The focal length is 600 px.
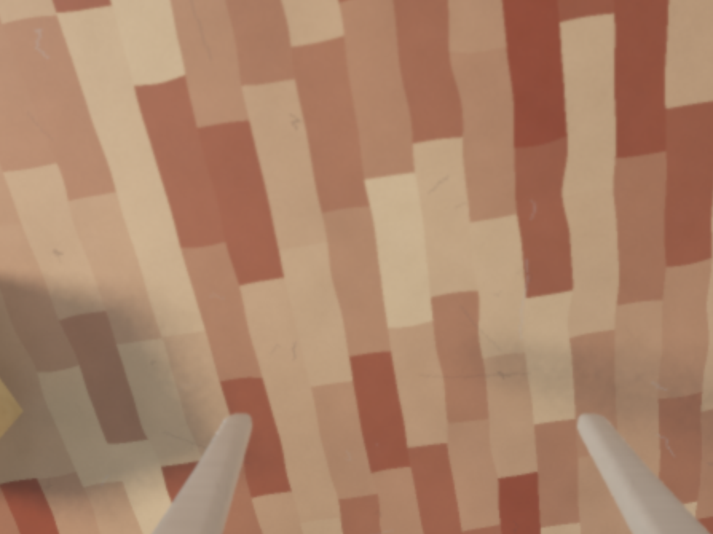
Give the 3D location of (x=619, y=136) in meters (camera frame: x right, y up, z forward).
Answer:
(0.064, 0.032, 0.145)

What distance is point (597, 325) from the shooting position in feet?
0.54

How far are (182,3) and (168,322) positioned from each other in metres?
0.08

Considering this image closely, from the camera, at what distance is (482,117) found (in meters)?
0.14

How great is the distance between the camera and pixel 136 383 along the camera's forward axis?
169 mm

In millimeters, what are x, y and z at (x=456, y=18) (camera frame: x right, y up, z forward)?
(23, 56, 135)

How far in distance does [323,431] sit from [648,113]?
0.12m

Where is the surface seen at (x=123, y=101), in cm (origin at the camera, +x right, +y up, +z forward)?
(-5.5, 3.9, 14.1)

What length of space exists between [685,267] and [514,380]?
0.179ft

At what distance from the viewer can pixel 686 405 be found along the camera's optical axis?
0.17 metres

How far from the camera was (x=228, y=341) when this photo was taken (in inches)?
6.48

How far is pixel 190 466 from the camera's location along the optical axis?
0.18 meters

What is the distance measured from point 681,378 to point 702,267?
3.4 centimetres

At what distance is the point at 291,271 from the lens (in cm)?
15.7

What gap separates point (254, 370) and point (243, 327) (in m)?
0.01

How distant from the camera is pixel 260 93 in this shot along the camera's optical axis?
0.14 metres

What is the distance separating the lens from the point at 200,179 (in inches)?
5.82

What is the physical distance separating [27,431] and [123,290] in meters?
0.06
